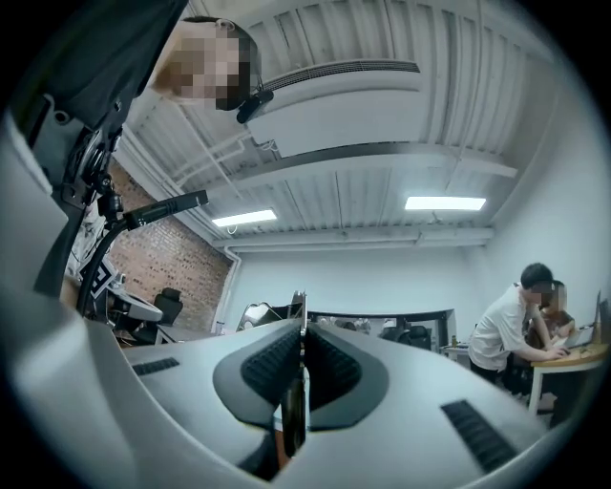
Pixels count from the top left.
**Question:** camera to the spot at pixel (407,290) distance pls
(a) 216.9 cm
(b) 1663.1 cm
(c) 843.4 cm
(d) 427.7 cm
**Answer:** a

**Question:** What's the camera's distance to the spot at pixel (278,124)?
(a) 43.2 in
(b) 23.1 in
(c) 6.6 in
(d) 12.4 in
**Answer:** a

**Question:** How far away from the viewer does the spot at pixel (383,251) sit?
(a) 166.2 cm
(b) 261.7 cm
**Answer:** b

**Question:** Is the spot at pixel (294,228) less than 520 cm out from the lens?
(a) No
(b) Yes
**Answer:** b

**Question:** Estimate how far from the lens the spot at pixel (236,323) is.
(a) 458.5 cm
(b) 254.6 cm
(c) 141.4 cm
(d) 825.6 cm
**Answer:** b

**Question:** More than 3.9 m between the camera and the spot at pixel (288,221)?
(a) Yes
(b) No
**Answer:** b

